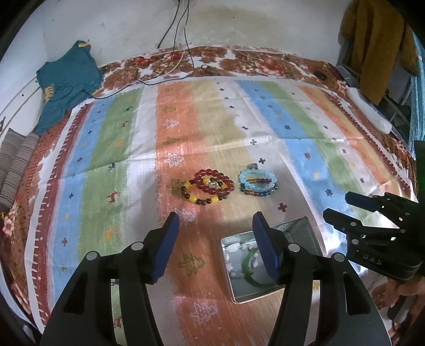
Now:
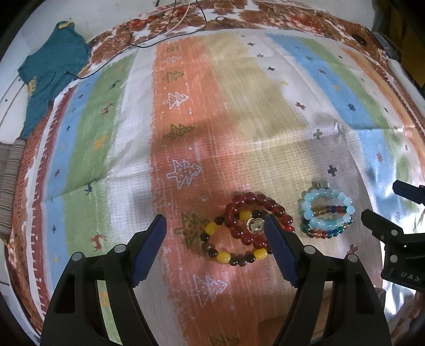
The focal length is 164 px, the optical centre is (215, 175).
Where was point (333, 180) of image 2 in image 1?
[262, 165]
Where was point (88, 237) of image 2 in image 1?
[105, 195]
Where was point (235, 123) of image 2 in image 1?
[203, 137]
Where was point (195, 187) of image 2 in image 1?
[179, 167]
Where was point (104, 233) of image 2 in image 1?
[120, 190]
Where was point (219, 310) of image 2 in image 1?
[189, 233]
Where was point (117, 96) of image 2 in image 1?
[131, 117]
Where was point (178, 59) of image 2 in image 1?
[172, 98]
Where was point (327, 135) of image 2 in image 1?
[260, 142]
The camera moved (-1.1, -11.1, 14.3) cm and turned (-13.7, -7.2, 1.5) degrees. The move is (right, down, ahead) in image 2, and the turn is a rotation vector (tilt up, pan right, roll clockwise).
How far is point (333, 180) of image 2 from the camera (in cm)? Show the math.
Match in image 1: (262, 165)
Lens distortion: too large to triangulate
Depth ≈ 17.4 cm
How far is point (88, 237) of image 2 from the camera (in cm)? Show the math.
Match in image 1: (105, 195)
Lens distortion: too large to triangulate
Depth ≈ 16.4 cm
